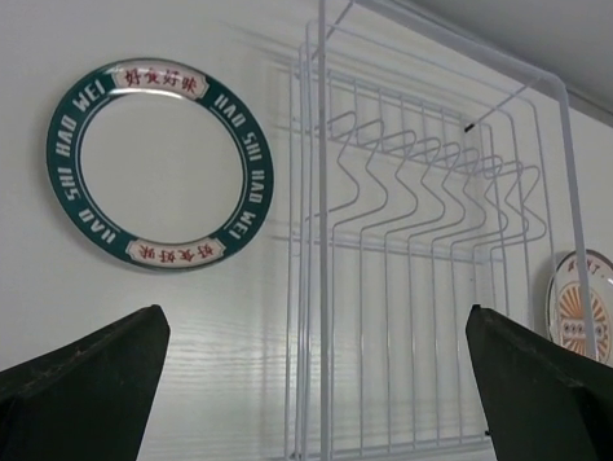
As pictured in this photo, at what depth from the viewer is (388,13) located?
23.58 inches

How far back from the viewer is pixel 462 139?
0.61m

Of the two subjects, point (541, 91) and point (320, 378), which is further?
point (541, 91)

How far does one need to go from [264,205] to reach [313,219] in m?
0.06

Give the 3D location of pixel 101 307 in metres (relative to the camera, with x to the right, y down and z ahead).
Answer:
(-0.152, 0.057, 0.382)

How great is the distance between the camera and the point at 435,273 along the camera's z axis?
0.55 metres

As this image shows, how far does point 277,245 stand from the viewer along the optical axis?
46.4 centimetres

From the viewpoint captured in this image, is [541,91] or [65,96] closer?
[65,96]

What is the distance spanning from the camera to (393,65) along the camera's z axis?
0.59 m

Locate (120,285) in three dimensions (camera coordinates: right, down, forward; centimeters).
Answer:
(-14.1, 4.2, 39.2)

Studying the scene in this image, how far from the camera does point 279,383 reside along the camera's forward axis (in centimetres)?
43.5

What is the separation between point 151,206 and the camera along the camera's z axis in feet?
1.36

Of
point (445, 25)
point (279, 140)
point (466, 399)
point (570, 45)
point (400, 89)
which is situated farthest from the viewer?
point (570, 45)

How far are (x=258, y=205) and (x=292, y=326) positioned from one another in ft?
0.37

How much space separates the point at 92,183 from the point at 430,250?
0.34m

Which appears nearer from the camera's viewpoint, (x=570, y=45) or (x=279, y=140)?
(x=279, y=140)

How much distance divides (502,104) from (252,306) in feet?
1.47

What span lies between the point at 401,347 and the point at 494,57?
0.43m

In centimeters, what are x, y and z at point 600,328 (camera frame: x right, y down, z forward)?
(40.9, 13.5, 67.1)

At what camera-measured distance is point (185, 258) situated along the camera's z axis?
0.41 metres

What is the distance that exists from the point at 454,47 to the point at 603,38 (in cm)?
24.3

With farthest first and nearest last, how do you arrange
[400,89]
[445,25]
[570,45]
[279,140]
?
[570,45] → [445,25] → [400,89] → [279,140]

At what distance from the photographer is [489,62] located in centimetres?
67.5
